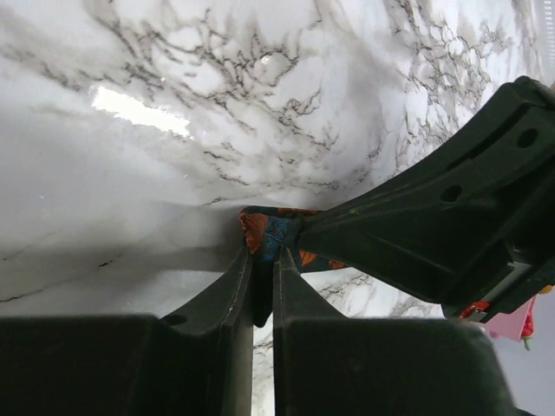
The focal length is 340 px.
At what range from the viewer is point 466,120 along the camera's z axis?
36.2 cm

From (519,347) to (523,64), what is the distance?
558mm

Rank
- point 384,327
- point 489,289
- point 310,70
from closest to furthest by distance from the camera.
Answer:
point 384,327, point 489,289, point 310,70

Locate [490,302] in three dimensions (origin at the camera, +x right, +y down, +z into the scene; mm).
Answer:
(98, 42, 156)

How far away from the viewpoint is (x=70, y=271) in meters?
0.12

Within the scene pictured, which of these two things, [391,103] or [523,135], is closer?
[523,135]

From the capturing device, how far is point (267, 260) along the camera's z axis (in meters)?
0.14

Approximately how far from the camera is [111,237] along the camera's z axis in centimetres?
12.6

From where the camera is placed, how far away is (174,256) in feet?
0.48

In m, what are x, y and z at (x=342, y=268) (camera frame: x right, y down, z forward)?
(0.044, 0.039, 0.239)

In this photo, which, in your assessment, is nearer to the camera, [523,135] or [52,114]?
[52,114]

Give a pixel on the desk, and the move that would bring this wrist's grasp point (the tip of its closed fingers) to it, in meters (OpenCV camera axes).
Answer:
[174,68], offset (-0.034, -0.073, -0.020)

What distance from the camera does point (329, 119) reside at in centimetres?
19.9

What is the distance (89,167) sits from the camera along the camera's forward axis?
11.5 centimetres

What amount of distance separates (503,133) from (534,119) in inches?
0.65

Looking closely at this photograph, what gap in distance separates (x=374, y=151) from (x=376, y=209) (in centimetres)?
9.3

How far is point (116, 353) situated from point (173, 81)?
4.69 inches

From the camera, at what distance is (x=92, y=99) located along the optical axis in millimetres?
112
